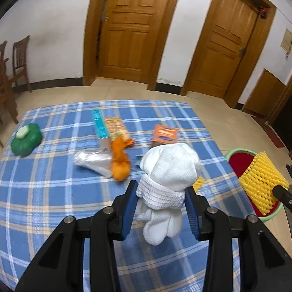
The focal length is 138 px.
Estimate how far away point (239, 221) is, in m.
0.066
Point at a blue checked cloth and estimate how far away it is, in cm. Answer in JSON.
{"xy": [52, 197], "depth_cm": 16.4}
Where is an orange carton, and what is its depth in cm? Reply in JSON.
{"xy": [165, 136], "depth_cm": 25.4}
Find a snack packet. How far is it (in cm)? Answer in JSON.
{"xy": [116, 126], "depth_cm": 27.9}
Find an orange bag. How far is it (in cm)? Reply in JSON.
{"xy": [120, 161], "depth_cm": 20.6}
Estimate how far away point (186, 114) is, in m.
0.413
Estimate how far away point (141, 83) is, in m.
1.828
